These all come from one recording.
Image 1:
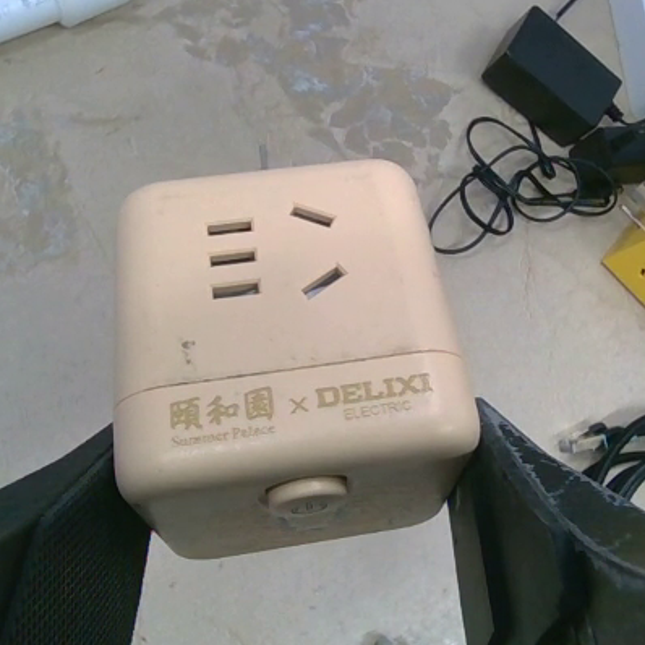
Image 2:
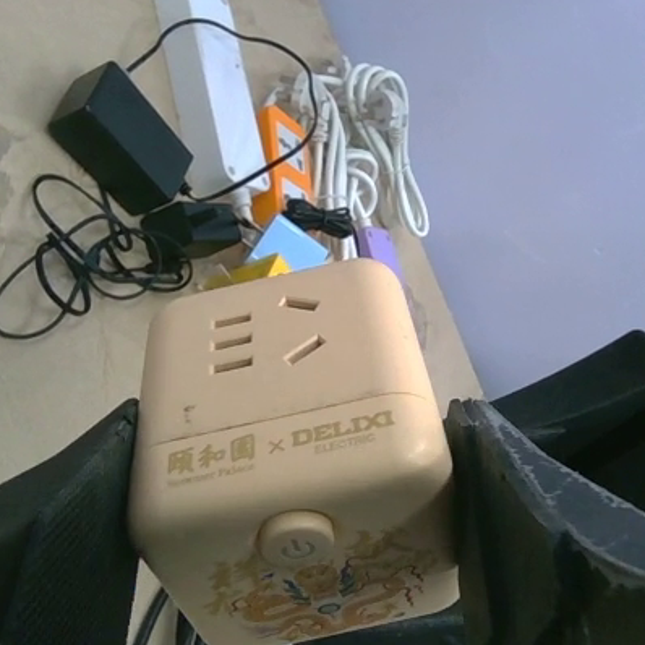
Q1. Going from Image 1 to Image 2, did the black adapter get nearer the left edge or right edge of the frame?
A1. left edge

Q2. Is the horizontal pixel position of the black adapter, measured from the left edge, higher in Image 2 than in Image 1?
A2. no

